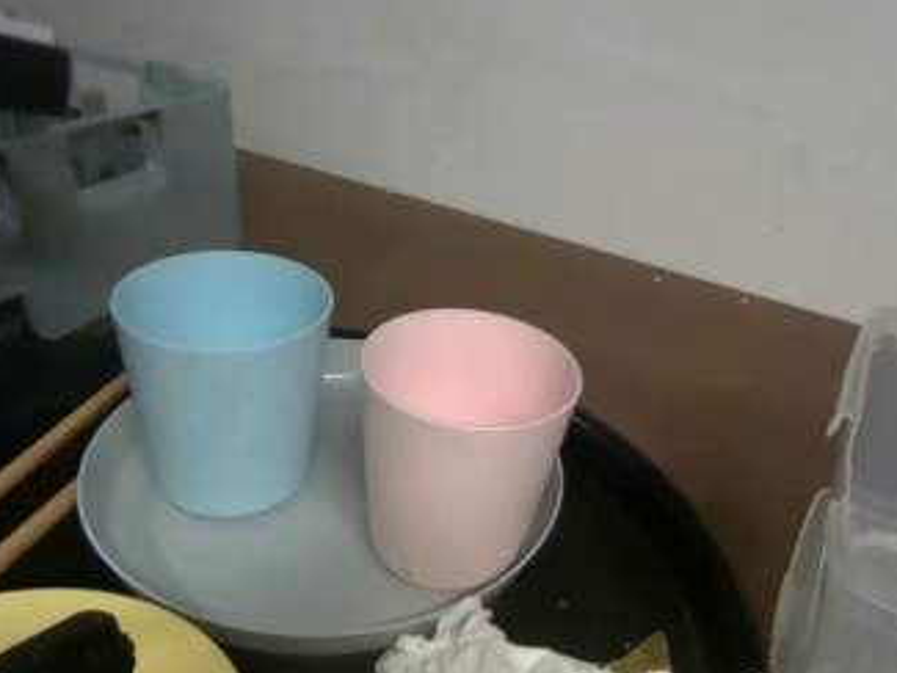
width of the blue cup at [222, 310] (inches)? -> About 2.5 in.
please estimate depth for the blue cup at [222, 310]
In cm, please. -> Estimated at 35.3 cm.
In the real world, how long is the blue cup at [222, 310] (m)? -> Looks like 0.103 m.
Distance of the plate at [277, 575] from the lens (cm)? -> Its depth is about 32.9 cm.
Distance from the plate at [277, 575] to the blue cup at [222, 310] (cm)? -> Straight line: 10.5 cm.
